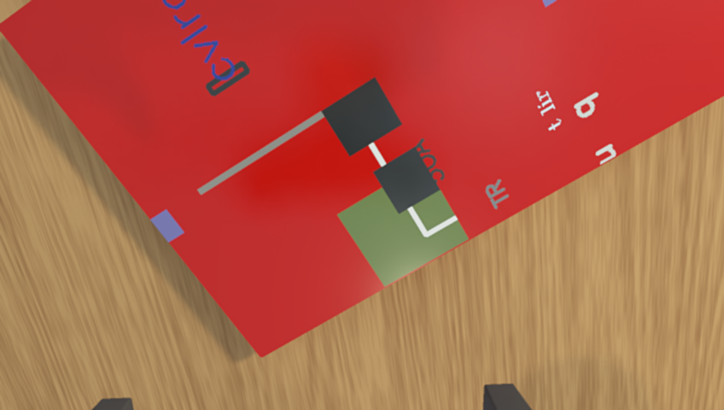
the book located at (357, 124) camera range = 14.6 cm.
closer one (the spot at (126, 20), the spot at (93, 195)) = The spot at (126, 20).
nearer item, the spot at (493, 128) vs the spot at (81, 342) = The spot at (493, 128).
the spot at (225, 84) camera depth = 14.1 cm.
line length the spot at (435, 225) to the book located at (357, 124) = 4.5 cm.
real distance the spot at (126, 20) to the spot at (81, 342) = 12.6 cm.
the spot at (701, 339) distance from lens = 18.5 cm.
